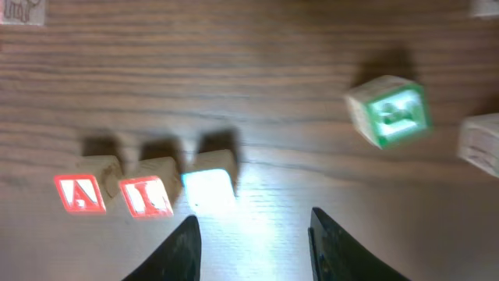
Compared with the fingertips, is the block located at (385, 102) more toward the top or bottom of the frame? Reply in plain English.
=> The block located at (385, 102) is closer to the top edge than the fingertips.
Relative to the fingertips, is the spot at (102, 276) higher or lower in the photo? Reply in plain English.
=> In the photo, the spot at (102, 276) appears lower than the fingertips.
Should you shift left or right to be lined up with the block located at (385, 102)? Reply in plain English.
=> Should be right.
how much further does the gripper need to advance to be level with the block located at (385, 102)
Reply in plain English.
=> 6.3 cm ahead.
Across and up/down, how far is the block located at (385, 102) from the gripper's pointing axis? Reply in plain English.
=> It's 7.6 cm right and 3.2 cm up in the gripper's frame.
